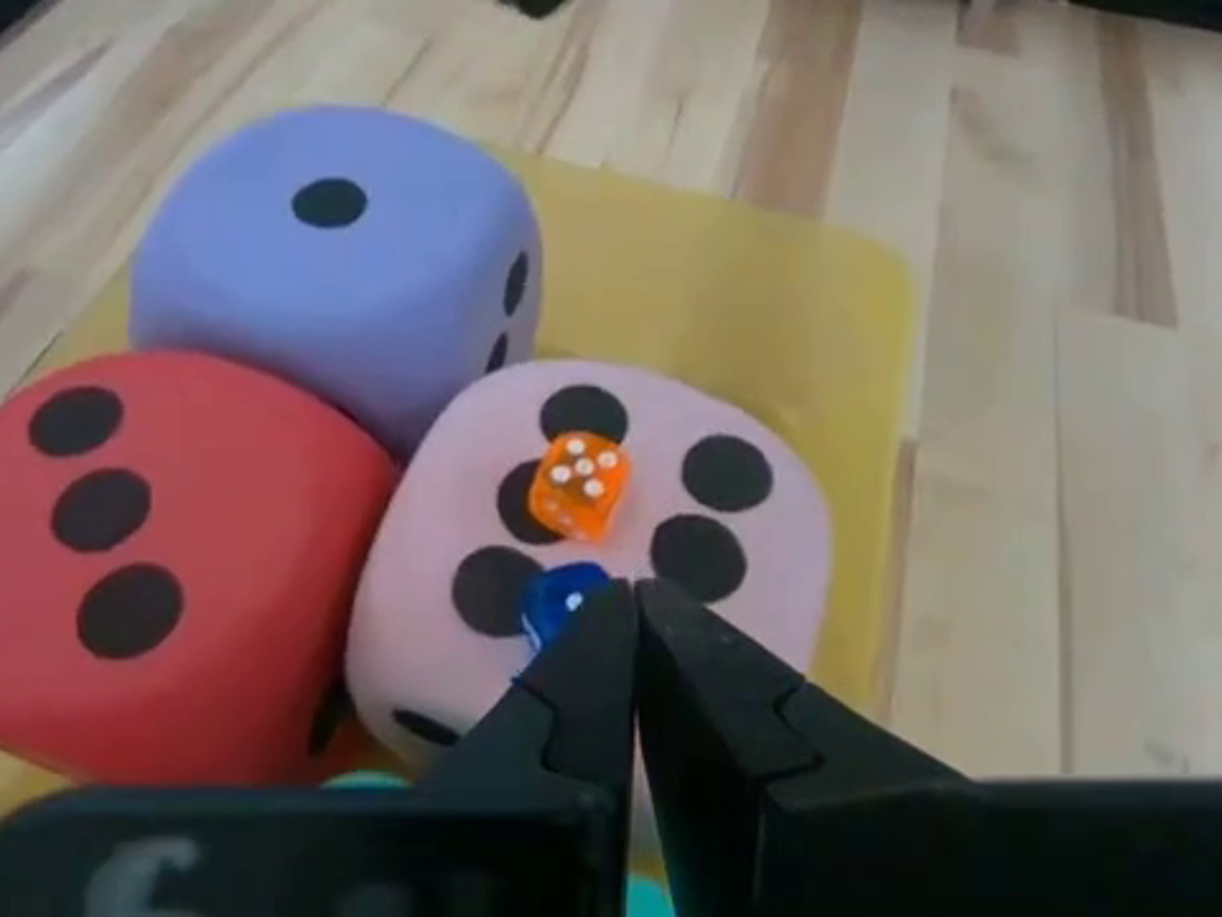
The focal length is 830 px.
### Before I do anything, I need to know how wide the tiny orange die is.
15mm.

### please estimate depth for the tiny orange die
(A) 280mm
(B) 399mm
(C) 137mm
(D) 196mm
(C) 137mm

